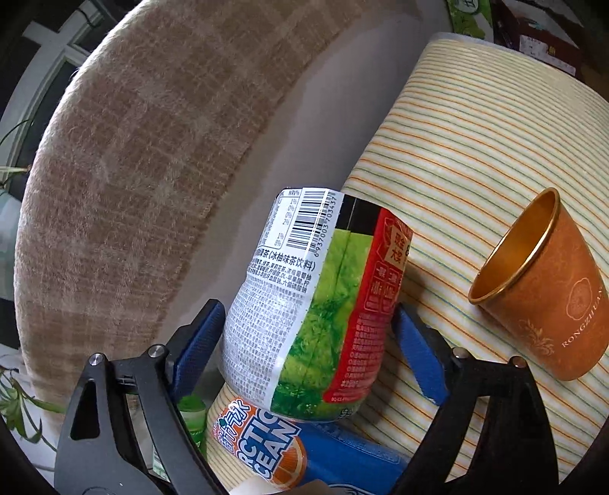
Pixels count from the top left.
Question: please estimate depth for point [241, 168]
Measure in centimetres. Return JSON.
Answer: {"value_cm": 14.3}

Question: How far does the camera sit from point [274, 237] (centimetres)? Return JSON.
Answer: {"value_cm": 9.0}

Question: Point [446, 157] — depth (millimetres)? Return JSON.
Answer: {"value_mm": 130}

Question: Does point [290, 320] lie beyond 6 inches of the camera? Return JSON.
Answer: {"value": false}

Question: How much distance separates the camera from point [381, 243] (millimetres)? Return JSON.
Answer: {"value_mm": 83}

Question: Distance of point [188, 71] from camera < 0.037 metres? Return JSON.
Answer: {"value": false}

